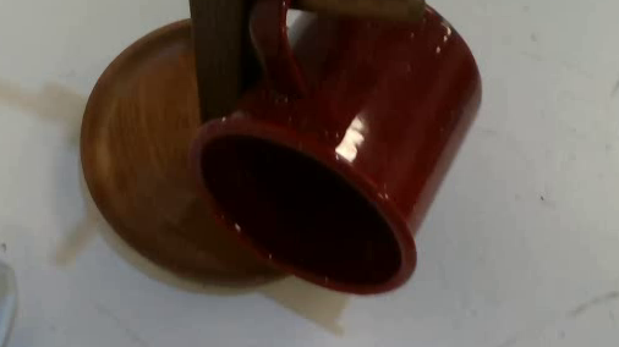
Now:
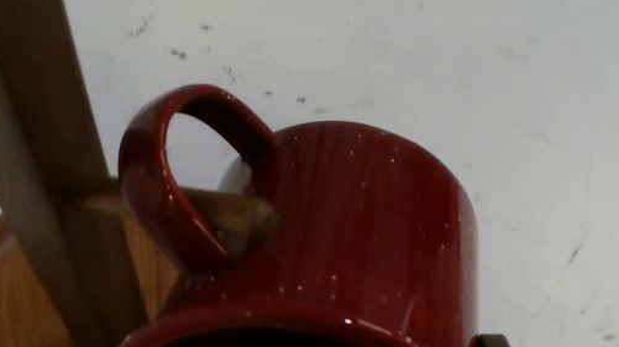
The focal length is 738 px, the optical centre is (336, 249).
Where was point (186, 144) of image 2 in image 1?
out of view
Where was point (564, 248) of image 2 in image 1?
[609, 80]
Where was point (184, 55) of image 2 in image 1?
out of view
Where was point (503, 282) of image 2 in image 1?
[555, 109]
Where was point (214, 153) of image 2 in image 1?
out of view
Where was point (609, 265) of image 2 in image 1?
out of view
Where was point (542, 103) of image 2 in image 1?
out of view
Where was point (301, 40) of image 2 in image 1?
out of view
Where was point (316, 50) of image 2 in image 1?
out of view
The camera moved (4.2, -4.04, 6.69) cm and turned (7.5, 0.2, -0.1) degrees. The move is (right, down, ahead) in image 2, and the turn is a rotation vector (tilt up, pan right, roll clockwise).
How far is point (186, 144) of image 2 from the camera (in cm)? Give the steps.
Match in image 1: out of view, so can't triangulate
Estimated depth ≈ 38.8 cm
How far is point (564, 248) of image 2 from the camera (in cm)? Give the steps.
Match in image 1: (609, 80)
Lens distortion: small
With the camera's turn undone = (609, 80) rotated by (-7.5, -0.2, 0.1) degrees = (601, 180)
Parallax in y = 180 - 248 = -68 px
Pixels from centre = 180 - 249 = -69 px
Depth = (focal length * move down - pixels from centre * move ahead) / parallax = (738 * (-4.04) - (-69) * 6.69) / (-68) = (-2981.52 - (-461.61)) / (-68) = -2519.91 / (-68) = 37.1 cm
